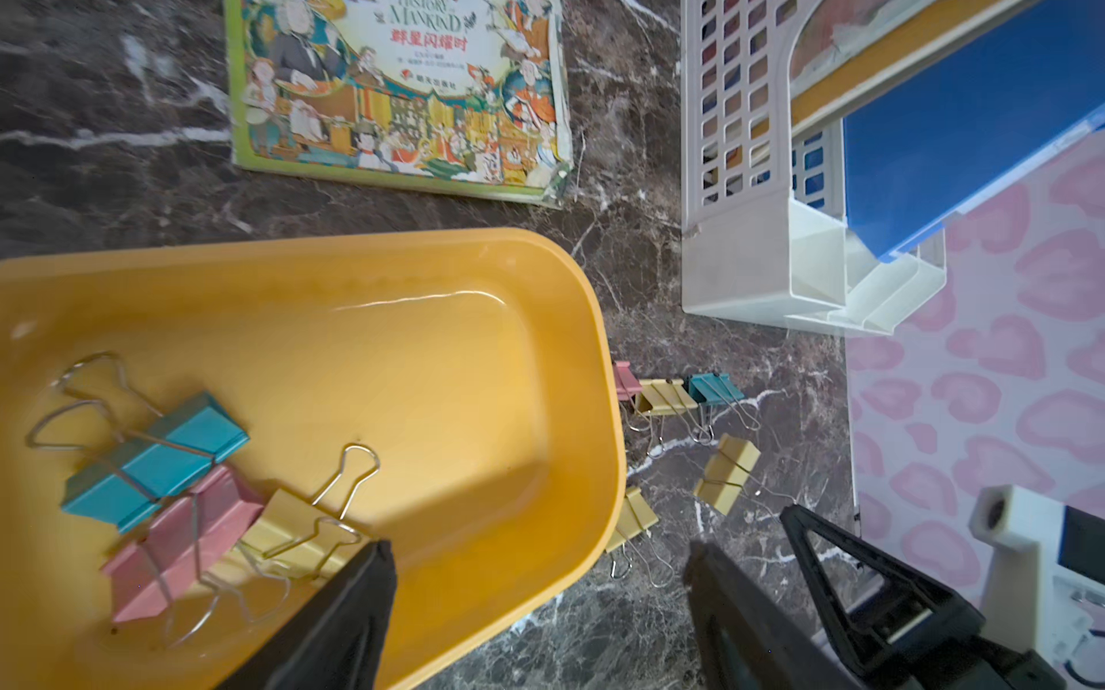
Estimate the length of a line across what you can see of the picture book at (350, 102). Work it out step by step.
Physical span ≈ 18.3 cm
Endpoints: (231, 102), (566, 102)
Span in pixels = 566 − 231 = 335 px
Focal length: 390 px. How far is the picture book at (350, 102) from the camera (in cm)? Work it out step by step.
Depth = focal length × physical span / span in pixels = 390 × 18.3 / 335 = 21.3 cm
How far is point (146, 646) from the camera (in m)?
0.16
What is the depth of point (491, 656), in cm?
23.4
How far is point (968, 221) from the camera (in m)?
0.47
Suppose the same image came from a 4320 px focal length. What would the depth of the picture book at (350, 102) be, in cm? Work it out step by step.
Depth = focal length × physical span / span in pixels = 4320 × 18.3 / 335 = 236.0 cm
